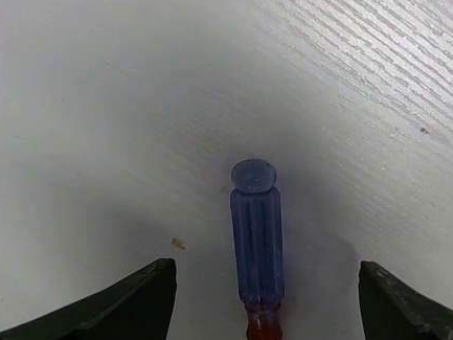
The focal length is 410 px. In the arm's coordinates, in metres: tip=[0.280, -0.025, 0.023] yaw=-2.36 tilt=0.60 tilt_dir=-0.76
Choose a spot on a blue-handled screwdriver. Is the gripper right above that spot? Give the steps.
Blue-handled screwdriver: pixel (256, 198)
Spot straight below the gripper: (265, 267)
Offset right in the image ≈ -0.003 m
Offset up in the image ≈ 0.027 m
Image right, in the arm's axes = (cos(yaw), sin(yaw)) = (cos(-2.36), sin(-2.36)) = (-0.710, -0.704)
Image up, in the arm's axes = (-sin(yaw), cos(yaw)) = (0.704, -0.710)
Move = offset right × image right + offset up × image up = -0.003 × (-0.710, -0.704) + 0.027 × (0.704, -0.710) = (0.021, -0.017) m
Target = tip + move = (0.280, -0.025) + (0.021, -0.017) = (0.301, -0.042) m
Distance to move = √(0.021² + (-0.017)²) = 0.027 m
Lined up (within 0.02 m)? 0.027 ≥ 0.02, so no
